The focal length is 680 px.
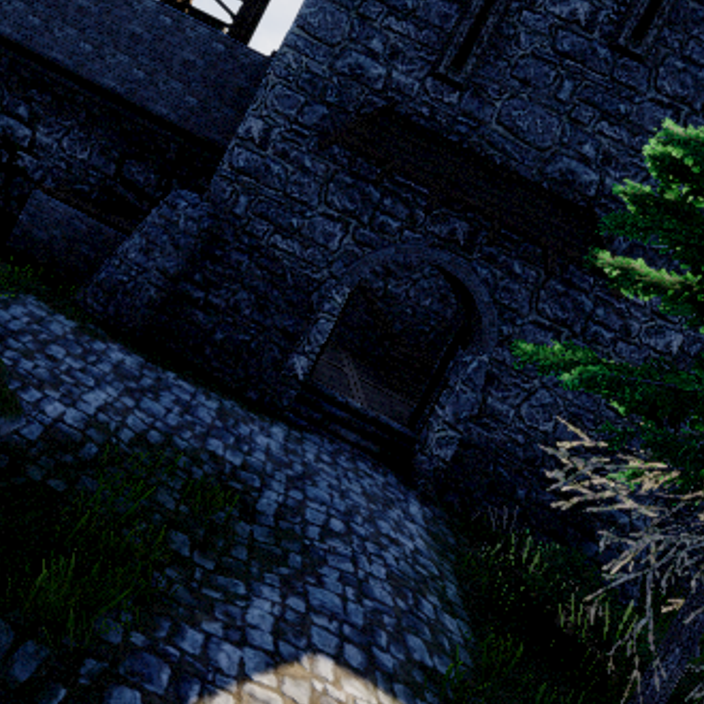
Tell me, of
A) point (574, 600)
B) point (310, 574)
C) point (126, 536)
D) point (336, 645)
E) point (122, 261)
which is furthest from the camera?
point (122, 261)

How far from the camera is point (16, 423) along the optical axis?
5296 millimetres

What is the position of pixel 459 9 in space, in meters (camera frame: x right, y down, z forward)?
(2.17, -6.82, 13.02)

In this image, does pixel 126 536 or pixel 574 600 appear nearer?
pixel 126 536

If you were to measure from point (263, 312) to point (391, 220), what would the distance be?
3.19 m

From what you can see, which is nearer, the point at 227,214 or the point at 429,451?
the point at 227,214

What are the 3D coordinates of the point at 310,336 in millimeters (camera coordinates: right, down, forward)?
(-880, -380, 13944)

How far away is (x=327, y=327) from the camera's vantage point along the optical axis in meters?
13.9

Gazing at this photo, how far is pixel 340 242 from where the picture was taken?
1381cm

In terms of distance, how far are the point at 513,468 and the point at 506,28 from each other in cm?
878

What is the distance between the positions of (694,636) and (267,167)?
9945 mm

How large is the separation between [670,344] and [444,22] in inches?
308

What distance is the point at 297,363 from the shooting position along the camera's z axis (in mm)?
14044

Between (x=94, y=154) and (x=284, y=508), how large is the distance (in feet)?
36.7

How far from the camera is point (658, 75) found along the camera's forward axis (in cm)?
1361

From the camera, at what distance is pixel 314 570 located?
339 inches

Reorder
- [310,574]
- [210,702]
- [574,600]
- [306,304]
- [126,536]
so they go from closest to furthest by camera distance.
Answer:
[210,702], [126,536], [310,574], [574,600], [306,304]

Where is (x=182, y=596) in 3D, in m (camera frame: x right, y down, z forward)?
(-1.63, 2.24, 6.80)

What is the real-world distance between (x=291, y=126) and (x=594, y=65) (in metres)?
6.09

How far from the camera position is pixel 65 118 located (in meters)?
16.1

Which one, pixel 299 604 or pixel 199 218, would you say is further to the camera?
pixel 199 218

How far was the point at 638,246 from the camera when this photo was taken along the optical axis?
14.3 metres

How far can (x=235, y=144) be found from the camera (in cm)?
1332
